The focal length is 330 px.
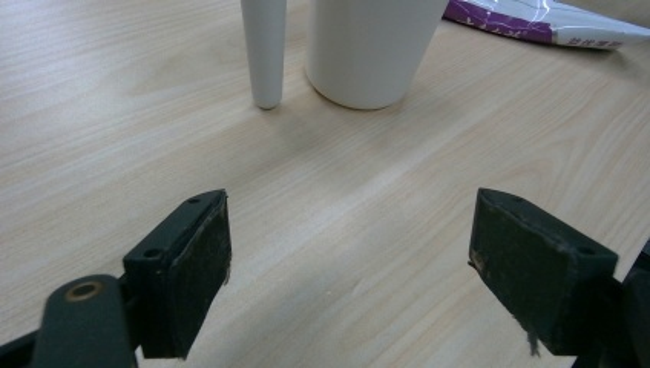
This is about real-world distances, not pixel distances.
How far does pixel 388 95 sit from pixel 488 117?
0.075 meters

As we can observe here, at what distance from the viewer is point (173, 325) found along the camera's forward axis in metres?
0.064

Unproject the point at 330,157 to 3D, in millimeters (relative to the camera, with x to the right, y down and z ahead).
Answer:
(3, -15, 185)

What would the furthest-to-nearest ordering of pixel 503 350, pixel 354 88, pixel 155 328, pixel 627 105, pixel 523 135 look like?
pixel 627 105, pixel 523 135, pixel 354 88, pixel 503 350, pixel 155 328

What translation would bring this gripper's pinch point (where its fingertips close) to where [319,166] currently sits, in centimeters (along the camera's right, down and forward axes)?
(-1.3, -1.7, 6.7)

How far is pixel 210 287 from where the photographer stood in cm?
8.1

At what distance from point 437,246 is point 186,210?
122 millimetres

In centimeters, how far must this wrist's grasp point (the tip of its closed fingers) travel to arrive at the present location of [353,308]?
5.2

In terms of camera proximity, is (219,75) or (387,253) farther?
(219,75)

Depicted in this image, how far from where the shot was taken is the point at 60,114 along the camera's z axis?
177 millimetres

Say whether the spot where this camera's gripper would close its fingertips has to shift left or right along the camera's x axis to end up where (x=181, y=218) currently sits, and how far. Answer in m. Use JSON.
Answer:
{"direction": "left", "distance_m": 0.043}

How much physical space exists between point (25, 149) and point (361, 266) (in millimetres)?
172

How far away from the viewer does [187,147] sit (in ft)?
0.576

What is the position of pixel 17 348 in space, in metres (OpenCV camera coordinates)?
(-0.054, 0.029, 0.058)

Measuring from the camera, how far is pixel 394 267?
15.3 cm

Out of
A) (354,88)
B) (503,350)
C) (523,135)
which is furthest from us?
(523,135)

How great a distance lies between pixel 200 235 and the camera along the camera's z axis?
0.075m

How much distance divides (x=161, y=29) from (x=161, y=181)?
13.1 cm

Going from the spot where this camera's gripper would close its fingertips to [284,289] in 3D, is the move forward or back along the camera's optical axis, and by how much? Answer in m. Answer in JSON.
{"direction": "forward", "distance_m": 0.027}

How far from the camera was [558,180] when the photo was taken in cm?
19.9

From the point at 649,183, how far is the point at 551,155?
6.2 cm

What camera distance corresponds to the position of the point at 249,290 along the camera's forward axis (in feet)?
0.453

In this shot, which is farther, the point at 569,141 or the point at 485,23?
the point at 485,23

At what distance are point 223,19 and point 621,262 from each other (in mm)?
293

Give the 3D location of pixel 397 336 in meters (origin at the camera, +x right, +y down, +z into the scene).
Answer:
(0.030, 0.062, 0.136)

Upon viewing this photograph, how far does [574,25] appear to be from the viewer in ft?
0.876

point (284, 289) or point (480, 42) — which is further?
point (480, 42)
